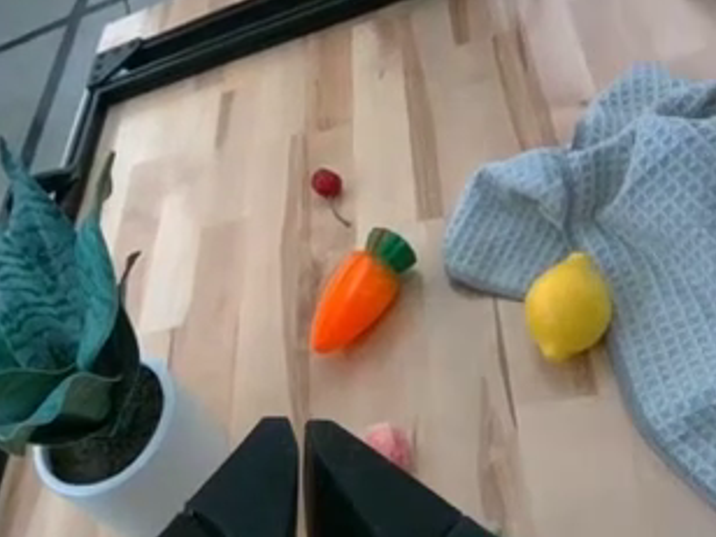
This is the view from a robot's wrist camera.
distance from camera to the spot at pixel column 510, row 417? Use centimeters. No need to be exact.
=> 43 cm
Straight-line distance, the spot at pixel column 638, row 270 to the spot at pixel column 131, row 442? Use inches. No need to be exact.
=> 12 in
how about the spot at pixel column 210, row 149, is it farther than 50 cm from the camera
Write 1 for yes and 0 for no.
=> 1
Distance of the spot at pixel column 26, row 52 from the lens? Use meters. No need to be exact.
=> 2.87 m
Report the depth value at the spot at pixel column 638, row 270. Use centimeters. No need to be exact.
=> 45 cm
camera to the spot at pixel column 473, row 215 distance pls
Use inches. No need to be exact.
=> 20 in
